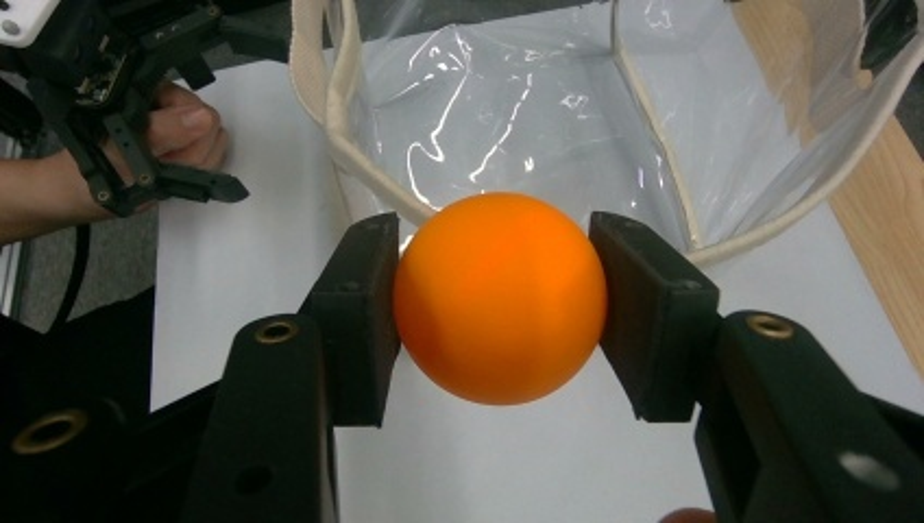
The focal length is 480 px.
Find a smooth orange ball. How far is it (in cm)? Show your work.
Pixel: (497, 277)
Edges: (395, 299), (604, 299)
Apparent size = 604 - 395 = 209 px
Physical size ≈ 4.1 cm
Distance from the camera = focal length × physical size / apparent size = 480 × 4.1 / 209 = 9.4 cm
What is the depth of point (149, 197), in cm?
26.2
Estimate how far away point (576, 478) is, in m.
0.291
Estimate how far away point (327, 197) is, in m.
0.368
